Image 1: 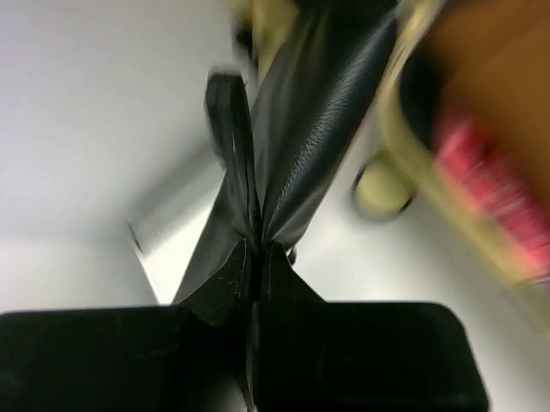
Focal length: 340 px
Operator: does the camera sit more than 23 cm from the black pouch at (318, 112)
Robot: No.
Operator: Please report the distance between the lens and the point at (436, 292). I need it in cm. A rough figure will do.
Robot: 33 cm.
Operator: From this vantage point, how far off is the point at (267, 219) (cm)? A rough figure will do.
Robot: 13 cm.
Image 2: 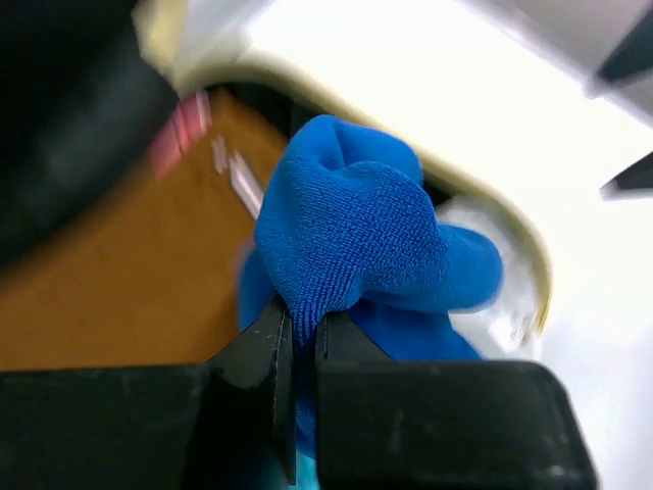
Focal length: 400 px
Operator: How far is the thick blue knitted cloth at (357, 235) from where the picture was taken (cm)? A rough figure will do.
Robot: 11 cm.
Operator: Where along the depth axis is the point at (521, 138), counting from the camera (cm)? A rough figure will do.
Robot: 54 cm.
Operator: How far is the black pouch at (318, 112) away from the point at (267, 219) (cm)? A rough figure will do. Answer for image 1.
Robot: 5 cm.
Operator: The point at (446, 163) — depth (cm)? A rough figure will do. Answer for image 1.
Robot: 26 cm.
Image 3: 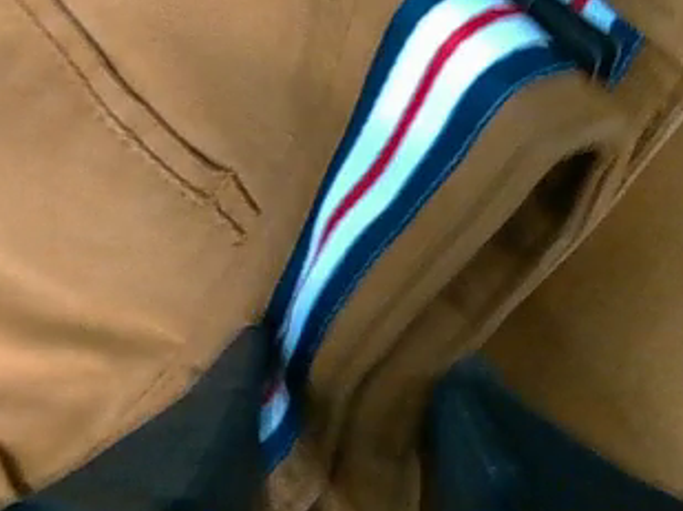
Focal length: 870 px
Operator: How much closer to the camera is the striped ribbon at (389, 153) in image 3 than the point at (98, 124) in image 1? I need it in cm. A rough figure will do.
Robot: 22 cm.
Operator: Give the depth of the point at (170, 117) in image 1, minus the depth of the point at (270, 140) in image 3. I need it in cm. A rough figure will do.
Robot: 22 cm.
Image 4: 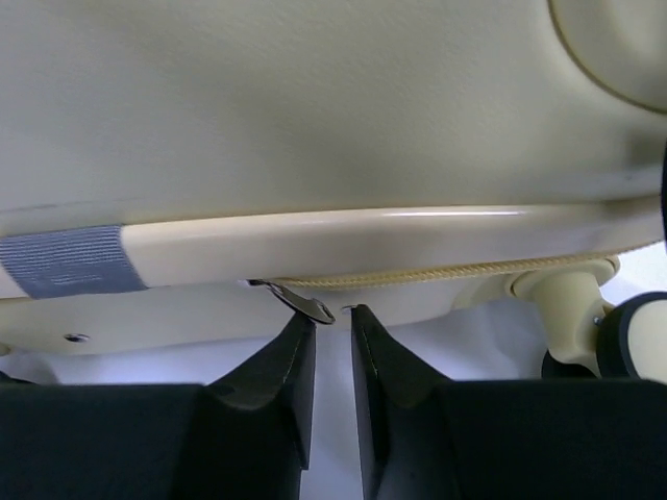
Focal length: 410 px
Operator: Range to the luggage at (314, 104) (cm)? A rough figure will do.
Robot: 7 cm.
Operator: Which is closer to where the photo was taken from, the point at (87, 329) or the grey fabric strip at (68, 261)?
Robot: The grey fabric strip at (68, 261).
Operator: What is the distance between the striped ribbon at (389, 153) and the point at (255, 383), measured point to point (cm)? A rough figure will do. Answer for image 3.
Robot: 4 cm.
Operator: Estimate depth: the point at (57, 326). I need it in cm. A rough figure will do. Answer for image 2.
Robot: 29 cm.
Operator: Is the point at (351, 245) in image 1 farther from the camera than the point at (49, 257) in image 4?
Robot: Yes.
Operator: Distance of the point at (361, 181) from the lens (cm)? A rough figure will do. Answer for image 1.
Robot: 32 cm.
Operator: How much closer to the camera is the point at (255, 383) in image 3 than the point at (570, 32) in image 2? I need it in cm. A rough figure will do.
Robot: 49 cm.
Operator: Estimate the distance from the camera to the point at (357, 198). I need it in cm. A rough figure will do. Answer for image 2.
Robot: 12 cm.
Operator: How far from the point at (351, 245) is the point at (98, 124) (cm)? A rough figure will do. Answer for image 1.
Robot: 29 cm.
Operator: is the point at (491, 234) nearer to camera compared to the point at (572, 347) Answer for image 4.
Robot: Yes.
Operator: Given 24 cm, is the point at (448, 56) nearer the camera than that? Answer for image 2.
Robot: No.
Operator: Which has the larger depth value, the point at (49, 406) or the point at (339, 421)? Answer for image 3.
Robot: The point at (49, 406).
